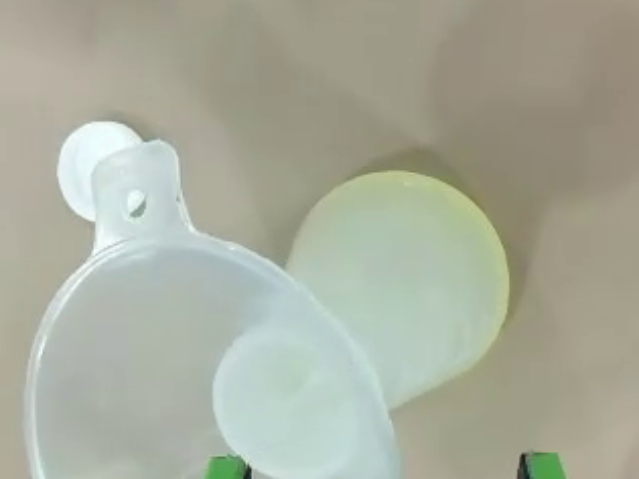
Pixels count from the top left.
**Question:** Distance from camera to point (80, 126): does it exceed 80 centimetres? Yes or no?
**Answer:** no

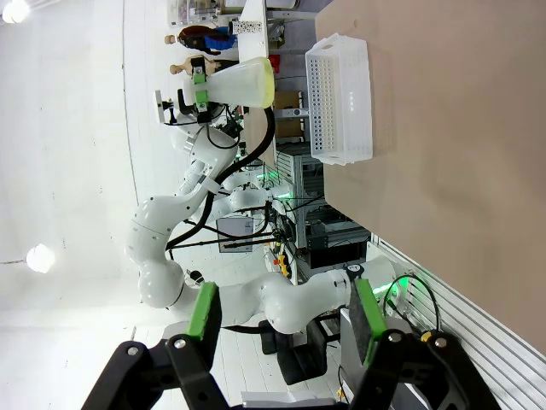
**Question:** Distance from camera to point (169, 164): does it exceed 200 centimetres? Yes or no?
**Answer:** yes

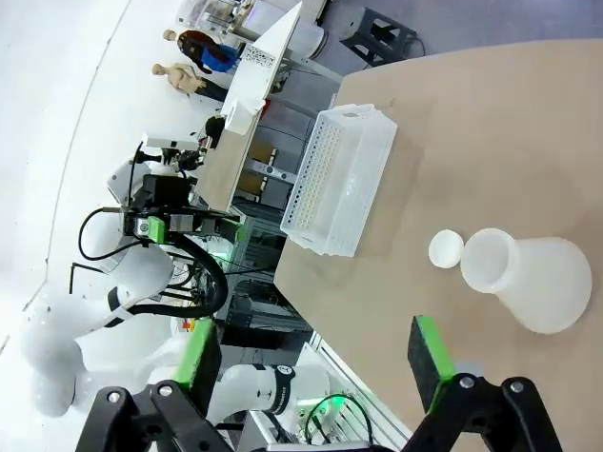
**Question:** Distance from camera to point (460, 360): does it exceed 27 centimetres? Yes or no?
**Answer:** yes

